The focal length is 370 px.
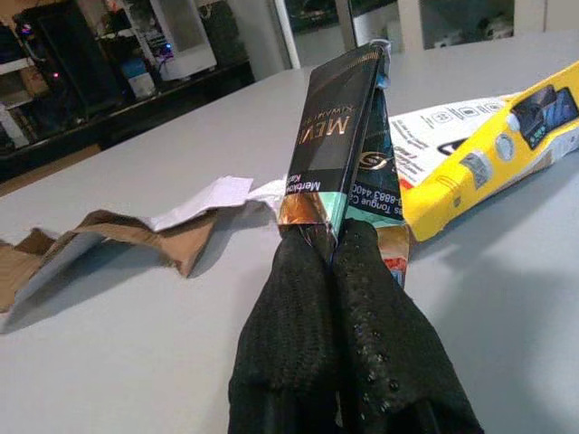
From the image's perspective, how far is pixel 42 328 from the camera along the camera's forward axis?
242mm

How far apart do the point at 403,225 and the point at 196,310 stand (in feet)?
0.46

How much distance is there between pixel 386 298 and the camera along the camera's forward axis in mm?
65

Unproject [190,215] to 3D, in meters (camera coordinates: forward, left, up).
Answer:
(0.284, 0.079, 0.000)

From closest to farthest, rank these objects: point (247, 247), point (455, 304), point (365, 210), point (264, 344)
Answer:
point (264, 344), point (365, 210), point (455, 304), point (247, 247)

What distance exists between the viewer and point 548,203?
208mm

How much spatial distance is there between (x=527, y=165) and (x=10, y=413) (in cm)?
30.3

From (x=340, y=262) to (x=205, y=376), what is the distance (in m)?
0.12

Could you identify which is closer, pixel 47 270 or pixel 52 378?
pixel 52 378

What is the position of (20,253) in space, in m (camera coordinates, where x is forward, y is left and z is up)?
(0.299, 0.224, -0.031)

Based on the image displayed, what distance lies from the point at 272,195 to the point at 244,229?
0.127 feet

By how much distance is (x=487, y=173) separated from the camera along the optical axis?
18.7 cm

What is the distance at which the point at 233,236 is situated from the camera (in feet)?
0.90

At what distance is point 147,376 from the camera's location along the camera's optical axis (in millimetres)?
179

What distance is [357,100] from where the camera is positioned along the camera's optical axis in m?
0.10

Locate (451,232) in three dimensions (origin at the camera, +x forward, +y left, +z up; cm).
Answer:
(20.9, -9.0, -1.0)

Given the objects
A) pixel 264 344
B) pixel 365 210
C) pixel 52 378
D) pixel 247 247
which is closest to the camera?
pixel 264 344

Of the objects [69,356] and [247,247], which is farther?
[247,247]

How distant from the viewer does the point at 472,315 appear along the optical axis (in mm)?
158

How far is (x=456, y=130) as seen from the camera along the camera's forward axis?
0.26 m

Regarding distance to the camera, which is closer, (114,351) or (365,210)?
(365,210)
